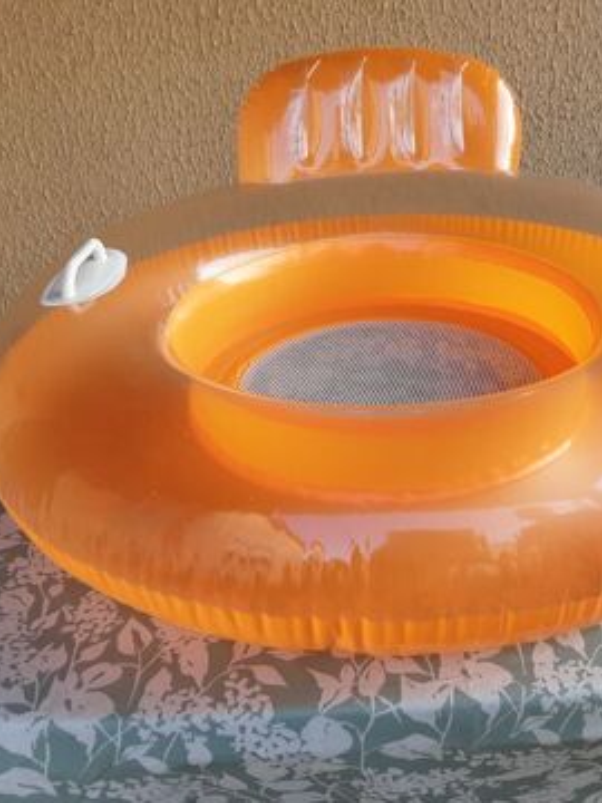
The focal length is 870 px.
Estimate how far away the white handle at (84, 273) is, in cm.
90.3
